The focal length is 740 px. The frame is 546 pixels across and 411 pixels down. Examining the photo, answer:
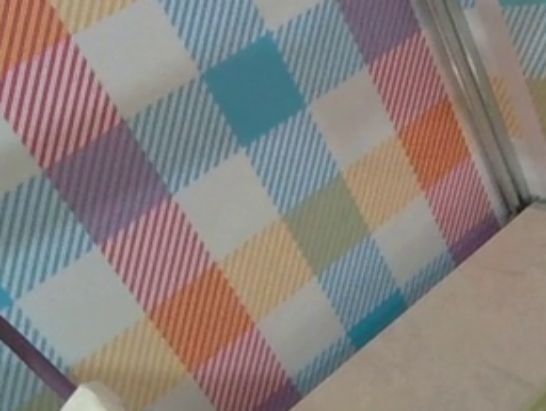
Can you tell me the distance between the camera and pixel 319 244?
850mm

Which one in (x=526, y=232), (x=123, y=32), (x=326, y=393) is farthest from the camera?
(x=526, y=232)

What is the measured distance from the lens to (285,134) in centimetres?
80.9

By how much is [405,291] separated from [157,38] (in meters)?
0.425

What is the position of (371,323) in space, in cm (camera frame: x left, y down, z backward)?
(-12.3, 14.5, -90.3)

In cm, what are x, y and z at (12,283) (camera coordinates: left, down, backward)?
(23.3, 7.2, -71.5)

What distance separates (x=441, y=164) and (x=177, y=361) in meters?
0.393

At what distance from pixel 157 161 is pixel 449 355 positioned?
0.351 meters

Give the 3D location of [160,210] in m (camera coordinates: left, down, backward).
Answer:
(0.108, 0.005, -0.762)

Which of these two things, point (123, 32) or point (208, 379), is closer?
point (123, 32)

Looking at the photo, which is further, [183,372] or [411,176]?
[411,176]

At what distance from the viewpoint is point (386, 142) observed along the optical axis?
868 millimetres

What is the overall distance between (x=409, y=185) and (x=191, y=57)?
0.308 m

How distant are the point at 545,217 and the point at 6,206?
58.7cm

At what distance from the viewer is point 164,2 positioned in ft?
2.398

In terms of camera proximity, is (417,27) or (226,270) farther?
(417,27)

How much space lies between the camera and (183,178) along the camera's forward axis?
0.768m

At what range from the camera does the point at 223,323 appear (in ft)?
2.673

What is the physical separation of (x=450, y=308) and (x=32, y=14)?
1.657 ft

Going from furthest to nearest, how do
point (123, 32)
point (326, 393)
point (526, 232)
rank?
point (526, 232), point (326, 393), point (123, 32)

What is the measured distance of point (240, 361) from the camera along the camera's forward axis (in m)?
0.831

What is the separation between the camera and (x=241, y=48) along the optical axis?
770mm

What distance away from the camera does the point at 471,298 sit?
0.801m
